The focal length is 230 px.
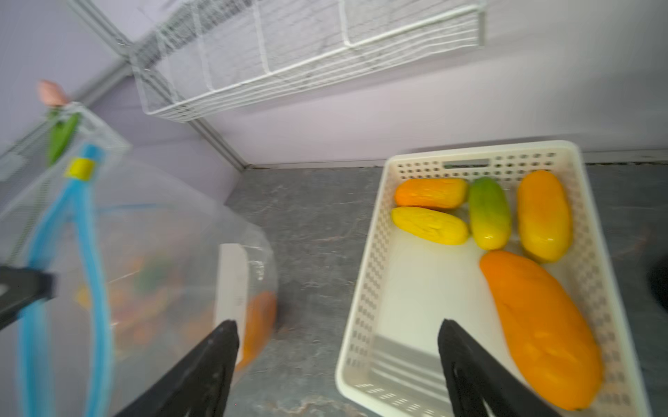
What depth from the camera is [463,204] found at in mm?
382

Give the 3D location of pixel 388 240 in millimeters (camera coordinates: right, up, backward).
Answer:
(94, -60, -409)

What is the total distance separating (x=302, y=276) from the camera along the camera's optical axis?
0.47 metres

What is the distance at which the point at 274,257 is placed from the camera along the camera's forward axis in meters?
0.52

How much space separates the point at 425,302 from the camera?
344 millimetres

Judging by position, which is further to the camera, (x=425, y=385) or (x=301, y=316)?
(x=301, y=316)

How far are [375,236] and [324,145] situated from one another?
0.30 metres

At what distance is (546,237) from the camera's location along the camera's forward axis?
28.0 cm

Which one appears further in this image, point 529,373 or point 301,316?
point 301,316

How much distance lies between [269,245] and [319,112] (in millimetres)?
300

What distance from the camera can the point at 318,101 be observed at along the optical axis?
19.26 inches

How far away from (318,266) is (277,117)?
352mm

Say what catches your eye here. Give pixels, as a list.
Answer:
- yellow slider (79,168)

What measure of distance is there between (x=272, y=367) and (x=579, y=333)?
0.41 meters

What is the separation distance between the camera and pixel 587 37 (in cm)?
26.6

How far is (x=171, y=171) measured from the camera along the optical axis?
663 mm

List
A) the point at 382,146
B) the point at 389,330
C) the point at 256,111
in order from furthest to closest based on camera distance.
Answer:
1. the point at 256,111
2. the point at 382,146
3. the point at 389,330

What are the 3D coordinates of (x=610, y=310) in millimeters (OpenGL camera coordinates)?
(256, -93, -217)
